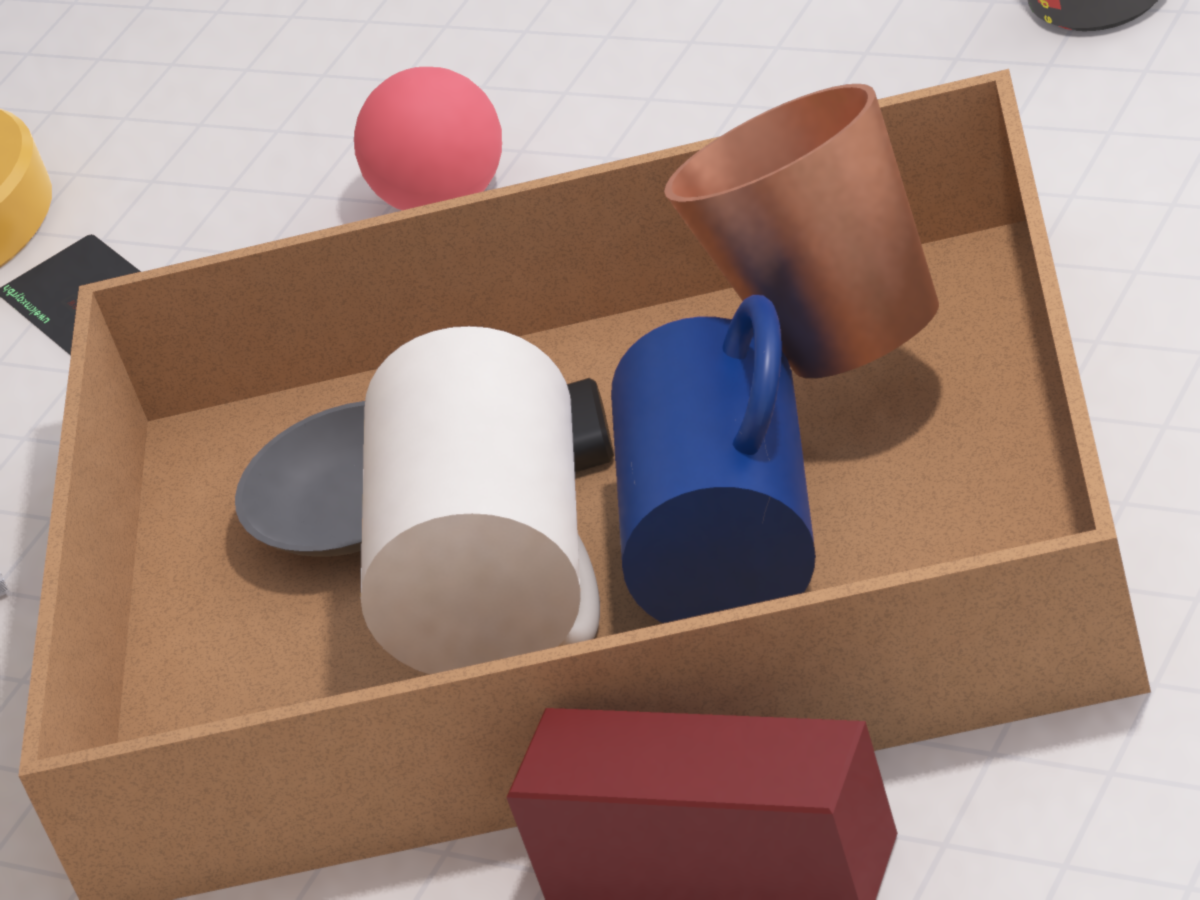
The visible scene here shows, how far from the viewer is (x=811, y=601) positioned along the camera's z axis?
1288 mm

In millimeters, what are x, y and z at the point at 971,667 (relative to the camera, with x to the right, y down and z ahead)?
(132, 77, 1309)

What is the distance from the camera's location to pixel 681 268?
61.30 inches

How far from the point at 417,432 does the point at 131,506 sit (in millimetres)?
223

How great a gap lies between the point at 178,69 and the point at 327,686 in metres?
0.493

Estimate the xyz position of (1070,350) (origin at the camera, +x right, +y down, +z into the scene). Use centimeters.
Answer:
(17.3, -3.7, 135.8)

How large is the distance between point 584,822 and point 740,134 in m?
0.327

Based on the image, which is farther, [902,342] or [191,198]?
[191,198]

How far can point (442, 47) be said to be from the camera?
1778 mm

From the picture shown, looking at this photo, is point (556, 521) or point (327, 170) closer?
point (556, 521)

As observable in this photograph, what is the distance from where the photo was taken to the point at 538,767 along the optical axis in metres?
1.283

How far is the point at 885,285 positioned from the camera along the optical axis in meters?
1.417

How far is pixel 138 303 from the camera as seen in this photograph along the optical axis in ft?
5.111

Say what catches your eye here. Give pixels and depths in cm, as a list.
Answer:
- cup (814,227): 139.9 cm
- mug (471,504): 131.8 cm

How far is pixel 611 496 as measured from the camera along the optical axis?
1.477m

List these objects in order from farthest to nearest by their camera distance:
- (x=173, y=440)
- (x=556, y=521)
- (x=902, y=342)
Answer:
(x=173, y=440) → (x=902, y=342) → (x=556, y=521)

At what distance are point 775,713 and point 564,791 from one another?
0.092 metres

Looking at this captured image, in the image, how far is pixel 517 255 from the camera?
5.084 ft
